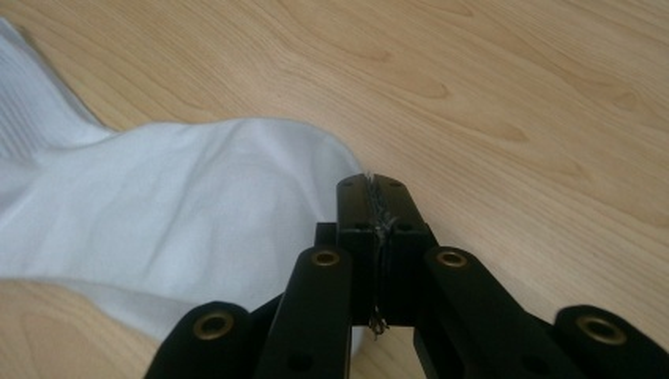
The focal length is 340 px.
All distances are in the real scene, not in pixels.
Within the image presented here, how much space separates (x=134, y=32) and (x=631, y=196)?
0.997 feet

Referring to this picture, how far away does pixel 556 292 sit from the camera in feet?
0.54

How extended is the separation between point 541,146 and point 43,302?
267mm

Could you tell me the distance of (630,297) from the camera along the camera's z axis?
0.542ft

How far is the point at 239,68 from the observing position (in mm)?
205

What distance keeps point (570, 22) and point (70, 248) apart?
0.32m

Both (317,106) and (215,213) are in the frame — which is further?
(317,106)

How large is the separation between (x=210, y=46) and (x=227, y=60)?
0.63 inches

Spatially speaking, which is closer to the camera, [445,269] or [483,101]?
[445,269]

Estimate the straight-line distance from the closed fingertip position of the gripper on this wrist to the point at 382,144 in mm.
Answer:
86

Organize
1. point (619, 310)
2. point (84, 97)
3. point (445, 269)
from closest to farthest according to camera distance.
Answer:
point (445, 269) < point (619, 310) < point (84, 97)

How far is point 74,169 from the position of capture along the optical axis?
0.18 meters

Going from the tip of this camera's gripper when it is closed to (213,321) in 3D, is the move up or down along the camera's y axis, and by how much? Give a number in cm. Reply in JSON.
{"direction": "down", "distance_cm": 1.7}

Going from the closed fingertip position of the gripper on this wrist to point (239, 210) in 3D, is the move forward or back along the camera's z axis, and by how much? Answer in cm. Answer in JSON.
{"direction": "forward", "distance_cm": 5.7}

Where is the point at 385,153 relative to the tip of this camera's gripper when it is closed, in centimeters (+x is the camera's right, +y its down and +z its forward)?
(2.0, -2.6, 7.6)

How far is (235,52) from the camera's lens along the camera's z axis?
0.21 meters

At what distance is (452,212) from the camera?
17.8 cm

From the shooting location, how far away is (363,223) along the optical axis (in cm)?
8.1

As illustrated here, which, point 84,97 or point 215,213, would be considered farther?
point 84,97

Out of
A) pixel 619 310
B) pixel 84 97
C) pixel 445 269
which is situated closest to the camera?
pixel 445 269

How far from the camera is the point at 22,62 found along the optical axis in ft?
0.66

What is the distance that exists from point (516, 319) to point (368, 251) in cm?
3.3

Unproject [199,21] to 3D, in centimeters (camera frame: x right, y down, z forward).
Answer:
(-8.5, -10.7, 21.7)

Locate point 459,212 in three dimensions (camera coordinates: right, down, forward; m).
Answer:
(0.065, 0.012, 0.178)

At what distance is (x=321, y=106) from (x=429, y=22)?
0.308ft

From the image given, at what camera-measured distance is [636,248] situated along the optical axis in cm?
17.3

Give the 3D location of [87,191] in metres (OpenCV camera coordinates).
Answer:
(-0.127, 0.001, 0.175)
